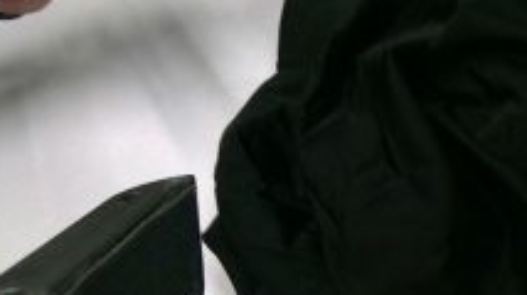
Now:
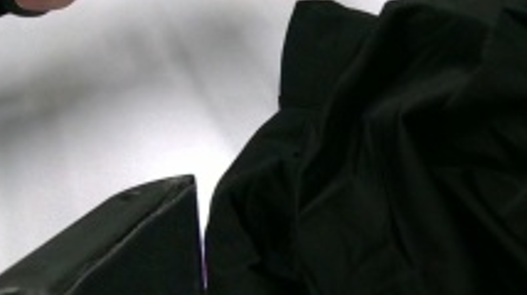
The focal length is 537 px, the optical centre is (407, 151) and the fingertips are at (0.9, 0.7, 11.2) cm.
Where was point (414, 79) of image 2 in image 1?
[401, 30]
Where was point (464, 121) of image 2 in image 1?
[445, 64]
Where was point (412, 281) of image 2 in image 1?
[400, 187]
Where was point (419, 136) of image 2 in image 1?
[406, 69]
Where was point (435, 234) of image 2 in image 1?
[420, 147]
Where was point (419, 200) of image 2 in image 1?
[406, 120]
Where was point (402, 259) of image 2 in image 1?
[392, 172]
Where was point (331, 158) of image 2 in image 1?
[328, 94]
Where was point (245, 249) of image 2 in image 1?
[252, 179]
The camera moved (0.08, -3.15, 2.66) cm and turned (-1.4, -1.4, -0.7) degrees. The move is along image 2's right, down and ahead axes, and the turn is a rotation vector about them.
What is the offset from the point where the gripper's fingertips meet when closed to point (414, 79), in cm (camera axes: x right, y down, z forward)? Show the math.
In image 1: (401, 30)
Lens distortion: small
Corrected for the turn = (401, 30) rotated by (1.4, 1.4, 0.7) degrees = (416, 16)
Parallax in y = 16 - 79 = -63 px
Pixels from centre = 16 - 151 = -135 px
Depth = (focal length · move down - pixels from centre · move ahead) / parallax = (537 · (-3.15) - (-135) · 2.66) / (-63) = (-1691.55 - (-359.1)) / (-63) = -1332.45 / (-63) = 21.2 cm
Right of the camera = (x - centre x) · depth / focal length = (414 - 407) · 21.2 / 537 = 0.3 cm
Down from the camera = (y - centre y) · depth / focal length = (79 - 151) · 21.2 / 537 = -2.8 cm
Offset = (right, down, depth) - fingertips = (0.3, -2.8, 21.2) - (0.9, 0.7, 11.2) = (-0.6, -3.5, 10.0) cm
Between the fingers? no
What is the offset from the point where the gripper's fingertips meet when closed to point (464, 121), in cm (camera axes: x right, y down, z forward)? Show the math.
In image 1: (445, 64)
Lens distortion: small
Corrected for the turn = (445, 64) rotated by (1.4, 1.4, 0.7) degrees = (460, 51)
Parallax in y = 51 - 121 = -70 px
Pixels from centre = 51 - 151 = -100 px
Depth = (focal length · move down - pixels from centre · move ahead) / parallax = (537 · (-3.15) - (-100) · 2.66) / (-70) = (-1691.55 - (-266)) / (-70) = -1425.55 / (-70) = 20.4 cm
Right of the camera = (x - centre x) · depth / focal length = (464 - 407) · 20.4 / 537 = 2.2 cm
Down from the camera = (y - centre y) · depth / focal length = (121 - 151) · 20.4 / 537 = -1.1 cm
Offset = (right, down, depth) - fingertips = (2.2, -1.1, 20.4) - (0.9, 0.7, 11.2) = (1.3, -1.8, 9.2) cm
Between the fingers? no
